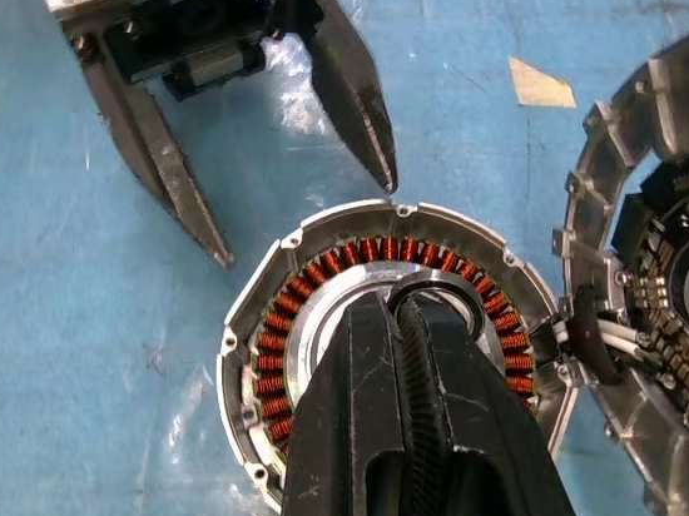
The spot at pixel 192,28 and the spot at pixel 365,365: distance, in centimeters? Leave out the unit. 12.6
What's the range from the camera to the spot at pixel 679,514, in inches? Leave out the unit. 3.8
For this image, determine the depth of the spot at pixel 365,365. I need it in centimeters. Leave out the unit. 7.1
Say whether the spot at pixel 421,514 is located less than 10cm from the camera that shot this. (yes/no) Yes.
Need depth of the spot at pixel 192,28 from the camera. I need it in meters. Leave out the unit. 0.149
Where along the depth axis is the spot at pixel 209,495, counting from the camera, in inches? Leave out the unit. 5.6
